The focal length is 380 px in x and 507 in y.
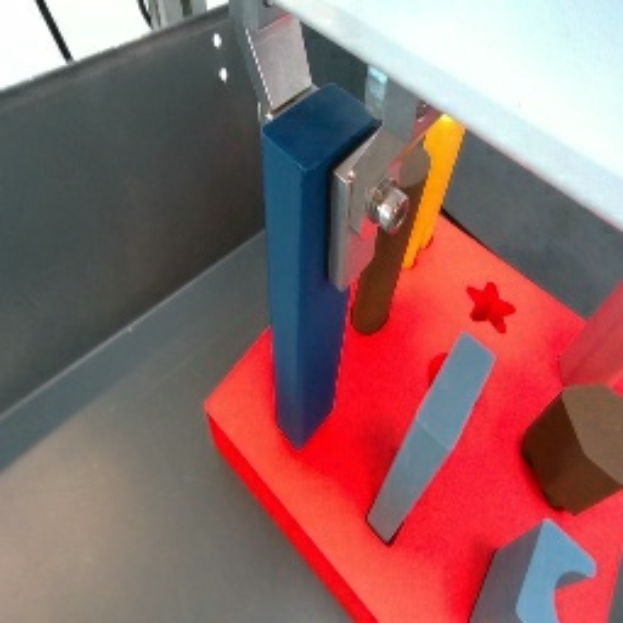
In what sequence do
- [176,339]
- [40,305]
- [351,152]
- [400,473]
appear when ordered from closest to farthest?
[351,152], [400,473], [40,305], [176,339]

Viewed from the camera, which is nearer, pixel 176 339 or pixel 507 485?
pixel 507 485

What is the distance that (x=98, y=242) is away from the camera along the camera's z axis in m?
0.287

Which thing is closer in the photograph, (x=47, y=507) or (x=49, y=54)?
(x=47, y=507)

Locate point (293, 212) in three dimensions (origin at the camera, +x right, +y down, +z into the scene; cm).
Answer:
(-0.4, -2.3, 11.8)

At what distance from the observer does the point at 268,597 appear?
23.9 cm

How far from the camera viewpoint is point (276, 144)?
11.1 cm

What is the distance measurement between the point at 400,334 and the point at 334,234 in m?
0.163

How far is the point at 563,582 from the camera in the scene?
0.173 meters

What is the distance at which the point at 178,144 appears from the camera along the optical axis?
0.989ft

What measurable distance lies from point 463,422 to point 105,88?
0.884ft

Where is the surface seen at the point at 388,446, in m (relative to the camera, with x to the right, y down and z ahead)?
(0.052, 0.063, 0.237)

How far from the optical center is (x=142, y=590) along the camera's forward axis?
0.237 metres

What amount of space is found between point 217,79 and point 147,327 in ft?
0.543

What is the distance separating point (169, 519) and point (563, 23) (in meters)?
0.277

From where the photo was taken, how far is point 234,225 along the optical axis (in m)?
0.362

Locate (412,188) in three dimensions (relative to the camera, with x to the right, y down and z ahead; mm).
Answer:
(56, -48, 198)

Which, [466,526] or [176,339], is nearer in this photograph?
[466,526]

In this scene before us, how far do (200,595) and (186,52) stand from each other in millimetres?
284

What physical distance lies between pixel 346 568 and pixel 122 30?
39.2cm

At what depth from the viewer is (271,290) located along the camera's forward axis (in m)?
0.156

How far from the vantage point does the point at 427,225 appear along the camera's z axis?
0.956 ft

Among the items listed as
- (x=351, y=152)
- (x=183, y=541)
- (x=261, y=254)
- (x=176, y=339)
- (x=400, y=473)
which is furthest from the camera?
(x=261, y=254)
